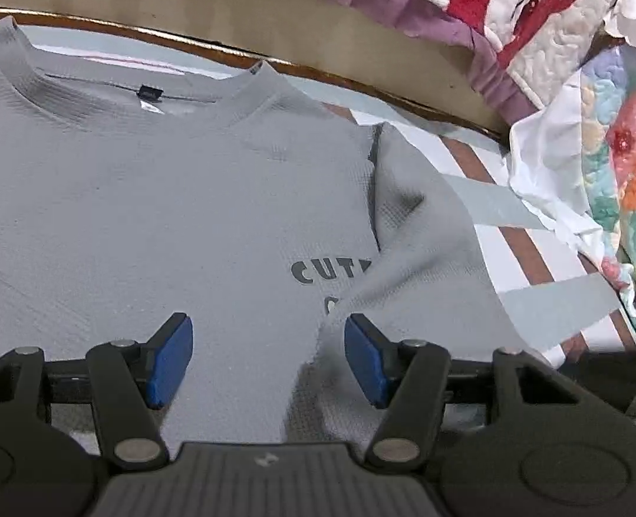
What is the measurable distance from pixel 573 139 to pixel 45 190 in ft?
2.011

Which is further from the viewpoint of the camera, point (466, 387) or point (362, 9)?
point (362, 9)

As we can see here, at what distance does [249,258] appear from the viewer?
0.215m

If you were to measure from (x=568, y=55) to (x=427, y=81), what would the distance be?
220mm

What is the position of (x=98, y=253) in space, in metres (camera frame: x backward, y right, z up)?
(-0.169, -0.093, 0.001)

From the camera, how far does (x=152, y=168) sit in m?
0.212

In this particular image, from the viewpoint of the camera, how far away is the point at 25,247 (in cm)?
14.9

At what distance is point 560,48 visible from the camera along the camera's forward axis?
451mm

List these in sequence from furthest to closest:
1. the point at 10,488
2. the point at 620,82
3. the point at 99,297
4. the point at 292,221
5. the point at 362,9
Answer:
the point at 620,82, the point at 362,9, the point at 292,221, the point at 99,297, the point at 10,488

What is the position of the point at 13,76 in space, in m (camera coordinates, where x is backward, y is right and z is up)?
(-0.182, -0.166, 0.099)

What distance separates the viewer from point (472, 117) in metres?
0.542

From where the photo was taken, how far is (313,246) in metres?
0.245

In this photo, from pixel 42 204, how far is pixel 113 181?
0.039 metres

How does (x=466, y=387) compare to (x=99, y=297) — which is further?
(x=99, y=297)

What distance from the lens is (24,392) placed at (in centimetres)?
6.8

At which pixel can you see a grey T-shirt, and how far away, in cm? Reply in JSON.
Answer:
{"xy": [94, 221], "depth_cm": 17.6}

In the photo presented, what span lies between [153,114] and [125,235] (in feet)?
0.300

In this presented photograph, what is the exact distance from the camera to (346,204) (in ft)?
0.927
